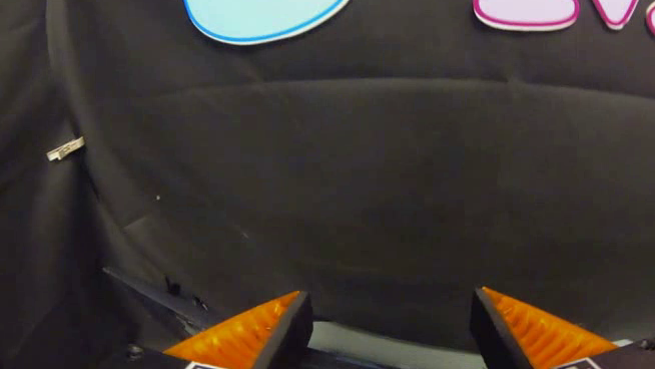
Tell me the distance between the camera and the spot at pixel 588,0. Report lengths in cm.
Answer:
about 21.0 cm
Please report the distance between the lens and the spot at pixel 590,69. Report lengths in cm.
Answer:
about 25.6 cm
The spot at pixel 467,116 — depth? Report lengths in cm.
Answer:
about 35.6 cm
What's the straight distance from the spot at pixel 517,65 over to the spot at pixel 534,282? Report lengths in cm.
Answer:
about 42.8 cm
